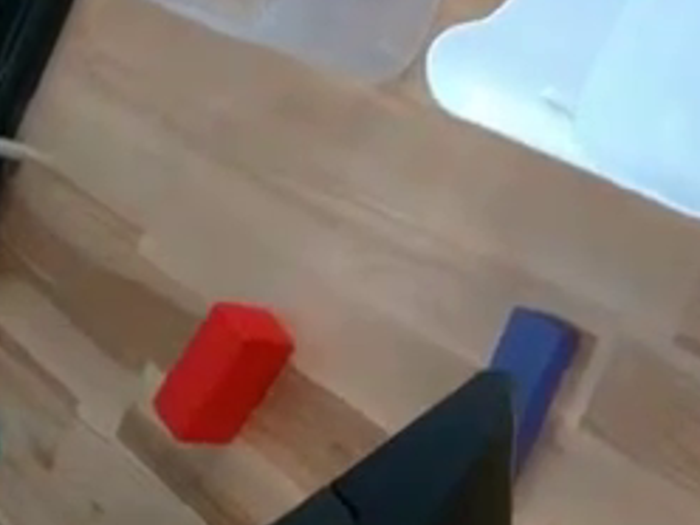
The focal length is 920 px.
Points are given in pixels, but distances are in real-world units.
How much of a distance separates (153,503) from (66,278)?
0.527 feet

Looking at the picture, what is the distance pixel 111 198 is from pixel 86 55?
0.111 metres

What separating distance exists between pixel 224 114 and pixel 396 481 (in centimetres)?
45.5

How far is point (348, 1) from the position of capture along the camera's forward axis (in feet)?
1.302

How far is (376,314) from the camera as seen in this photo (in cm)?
41.2

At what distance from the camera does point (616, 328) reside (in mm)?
327

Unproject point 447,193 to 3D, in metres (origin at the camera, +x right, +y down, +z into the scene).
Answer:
(0.043, -0.030, 0.397)

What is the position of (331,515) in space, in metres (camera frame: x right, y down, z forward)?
(-0.001, 0.019, 0.072)

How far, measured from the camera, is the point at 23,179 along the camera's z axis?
25.32 inches

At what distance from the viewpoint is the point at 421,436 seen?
86 millimetres

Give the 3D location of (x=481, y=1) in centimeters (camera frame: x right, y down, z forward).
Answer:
(5.9, -11.7, 40.5)

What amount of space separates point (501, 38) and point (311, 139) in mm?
161

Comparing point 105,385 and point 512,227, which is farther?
point 105,385

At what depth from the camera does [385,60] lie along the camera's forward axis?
1.396ft

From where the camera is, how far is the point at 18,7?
667 millimetres

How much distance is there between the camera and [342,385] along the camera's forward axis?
0.418m

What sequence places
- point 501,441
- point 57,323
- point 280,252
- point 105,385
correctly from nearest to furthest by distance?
1. point 501,441
2. point 280,252
3. point 105,385
4. point 57,323

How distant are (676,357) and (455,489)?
0.838ft

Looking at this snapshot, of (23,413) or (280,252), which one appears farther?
(23,413)

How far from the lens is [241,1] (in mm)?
522

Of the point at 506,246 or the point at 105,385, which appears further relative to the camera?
the point at 105,385

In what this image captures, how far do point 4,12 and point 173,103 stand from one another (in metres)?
0.197

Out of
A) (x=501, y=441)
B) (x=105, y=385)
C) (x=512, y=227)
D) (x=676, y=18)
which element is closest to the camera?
(x=501, y=441)
